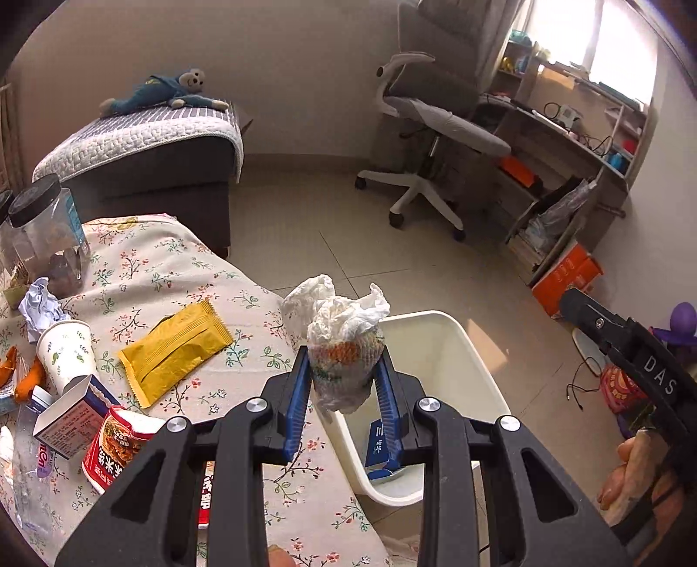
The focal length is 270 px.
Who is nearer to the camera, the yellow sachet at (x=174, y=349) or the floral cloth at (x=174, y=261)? the yellow sachet
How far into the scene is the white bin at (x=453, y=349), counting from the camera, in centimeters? about 37.1cm
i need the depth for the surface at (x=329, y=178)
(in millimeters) about 1207mm
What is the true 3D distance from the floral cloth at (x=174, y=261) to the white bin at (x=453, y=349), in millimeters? about 422mm
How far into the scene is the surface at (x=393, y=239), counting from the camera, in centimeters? about 97.1cm
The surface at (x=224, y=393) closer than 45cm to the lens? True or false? true
